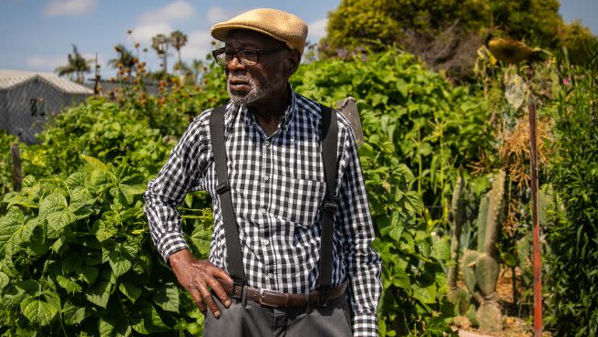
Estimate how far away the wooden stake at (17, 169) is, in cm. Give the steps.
Edges: (14, 142), (17, 191)
Physical size ≈ 33.2 cm
Size in pixels = √((17 - 14)² + (191 - 142)²) = 49 px
Focal length ≈ 580 px
Distance = focal length × physical size / size in pixels = 580 × 33.2 / 49 = 393.0 cm
